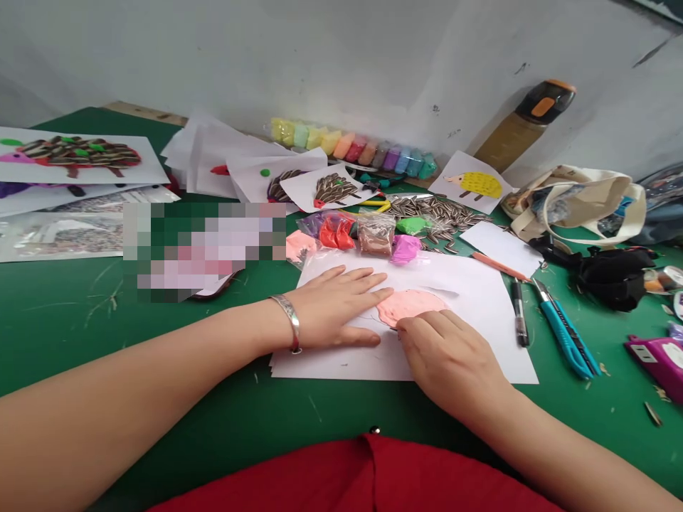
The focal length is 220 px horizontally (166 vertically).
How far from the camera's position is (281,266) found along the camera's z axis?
0.319m

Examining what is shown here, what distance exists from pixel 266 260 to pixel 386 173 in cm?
34.5

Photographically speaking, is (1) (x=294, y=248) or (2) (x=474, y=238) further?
(2) (x=474, y=238)

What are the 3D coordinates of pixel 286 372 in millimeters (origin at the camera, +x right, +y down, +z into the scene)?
(-50, 144, 215)

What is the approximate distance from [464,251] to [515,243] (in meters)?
0.125

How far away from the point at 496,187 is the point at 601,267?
0.260 meters

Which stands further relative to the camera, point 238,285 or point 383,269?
point 383,269

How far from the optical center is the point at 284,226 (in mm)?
319

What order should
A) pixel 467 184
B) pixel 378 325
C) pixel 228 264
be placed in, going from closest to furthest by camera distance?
pixel 378 325 → pixel 228 264 → pixel 467 184

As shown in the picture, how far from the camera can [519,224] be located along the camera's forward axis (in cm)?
37.7

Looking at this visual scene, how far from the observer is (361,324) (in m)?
0.249

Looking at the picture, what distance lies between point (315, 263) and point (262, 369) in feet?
0.484

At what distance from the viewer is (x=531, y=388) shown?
22.5 centimetres

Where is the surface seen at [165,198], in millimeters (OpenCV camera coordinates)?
(-219, -96, 319)

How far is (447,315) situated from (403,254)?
12.9 centimetres

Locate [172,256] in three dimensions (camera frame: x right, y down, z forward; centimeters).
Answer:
(-17.7, 0.1, 26.7)

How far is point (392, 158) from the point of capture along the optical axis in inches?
16.12

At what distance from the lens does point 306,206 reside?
13.46 inches

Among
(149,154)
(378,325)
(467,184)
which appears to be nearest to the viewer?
(378,325)

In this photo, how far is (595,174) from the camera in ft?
1.034

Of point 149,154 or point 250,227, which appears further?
point 149,154

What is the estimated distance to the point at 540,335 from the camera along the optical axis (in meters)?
0.265

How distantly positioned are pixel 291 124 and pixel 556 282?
58.1 centimetres
